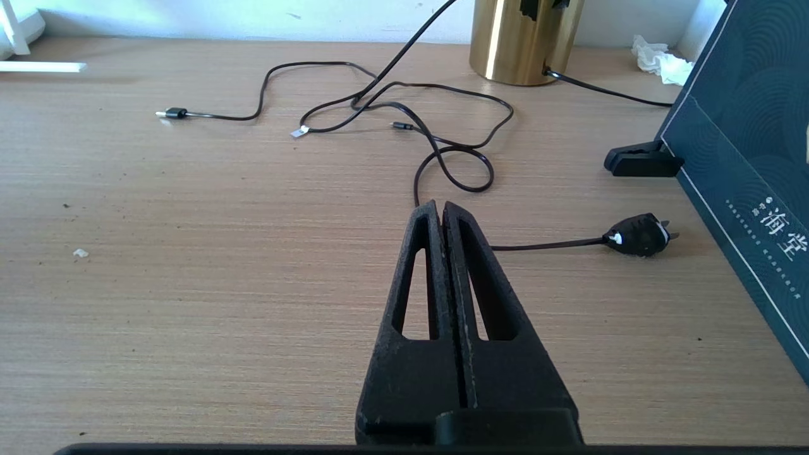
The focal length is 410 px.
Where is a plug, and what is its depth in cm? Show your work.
Location: (639, 237)
Endpoints: (631, 216), (649, 256)
Apparent span = sqrt((649 - 631)^2 + (256 - 216)^2) = 44 px
Real span ≈ 3.3 cm
Distance from the camera = focal length * real span / apparent span = 410 * 3.3 / 44 = 30.8 cm
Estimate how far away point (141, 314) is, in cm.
27.7
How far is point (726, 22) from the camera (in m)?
0.32
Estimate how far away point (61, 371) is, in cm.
25.0
